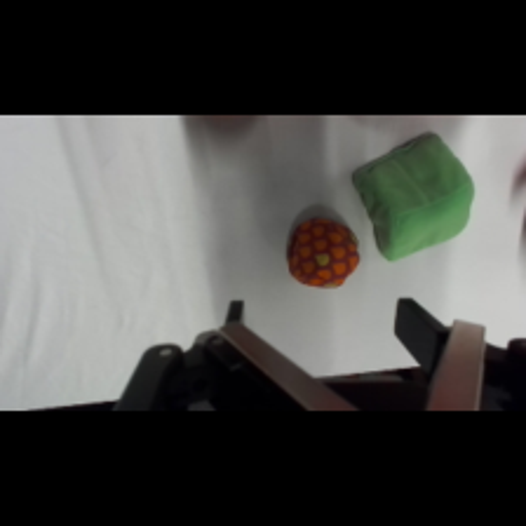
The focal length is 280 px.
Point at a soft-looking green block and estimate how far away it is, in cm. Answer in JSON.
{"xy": [414, 196], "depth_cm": 24.7}
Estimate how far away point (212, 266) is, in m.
0.300
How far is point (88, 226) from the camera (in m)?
0.285
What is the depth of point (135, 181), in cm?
27.2
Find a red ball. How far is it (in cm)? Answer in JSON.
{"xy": [322, 252], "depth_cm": 24.4}
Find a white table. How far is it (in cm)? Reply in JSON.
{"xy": [118, 235], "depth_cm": 28.9}
